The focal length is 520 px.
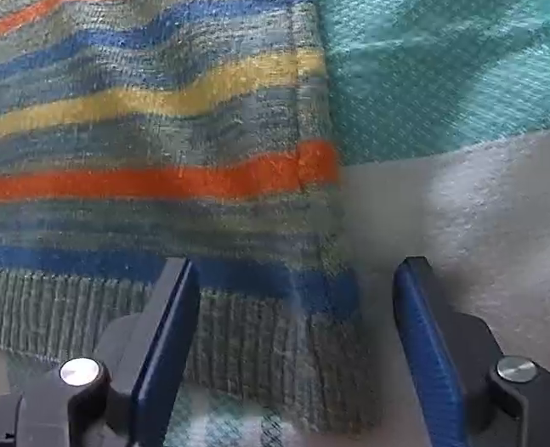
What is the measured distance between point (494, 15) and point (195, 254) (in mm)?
98

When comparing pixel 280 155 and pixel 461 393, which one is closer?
pixel 461 393

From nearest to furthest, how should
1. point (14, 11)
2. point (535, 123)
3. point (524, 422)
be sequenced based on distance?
1. point (524, 422)
2. point (535, 123)
3. point (14, 11)

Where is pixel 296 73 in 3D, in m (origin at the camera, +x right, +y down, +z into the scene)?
(0.005, -0.038, 0.130)

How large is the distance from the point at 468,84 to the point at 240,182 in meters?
0.061

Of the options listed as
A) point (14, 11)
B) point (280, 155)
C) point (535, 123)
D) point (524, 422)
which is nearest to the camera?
point (524, 422)

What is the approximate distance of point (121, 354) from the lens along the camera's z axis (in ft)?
0.285

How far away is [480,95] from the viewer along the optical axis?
0.113 m

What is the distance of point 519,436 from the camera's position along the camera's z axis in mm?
65

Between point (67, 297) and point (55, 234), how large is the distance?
0.021 meters

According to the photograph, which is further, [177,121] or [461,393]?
[177,121]

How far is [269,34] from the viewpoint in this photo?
5.33 inches

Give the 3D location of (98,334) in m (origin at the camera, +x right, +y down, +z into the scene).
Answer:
(-0.050, 0.033, 0.143)

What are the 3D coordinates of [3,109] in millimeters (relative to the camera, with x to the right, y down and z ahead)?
(-103, -40, 177)

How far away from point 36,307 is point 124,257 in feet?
0.125

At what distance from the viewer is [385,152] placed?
0.121 meters

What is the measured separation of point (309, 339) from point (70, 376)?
5.9cm

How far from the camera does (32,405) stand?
7.1cm

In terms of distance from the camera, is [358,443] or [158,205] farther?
[158,205]

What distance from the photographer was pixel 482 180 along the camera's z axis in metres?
0.110

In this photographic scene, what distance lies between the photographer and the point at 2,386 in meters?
0.160

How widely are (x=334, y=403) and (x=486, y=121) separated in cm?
7.4

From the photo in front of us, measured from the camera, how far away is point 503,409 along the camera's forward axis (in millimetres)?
73
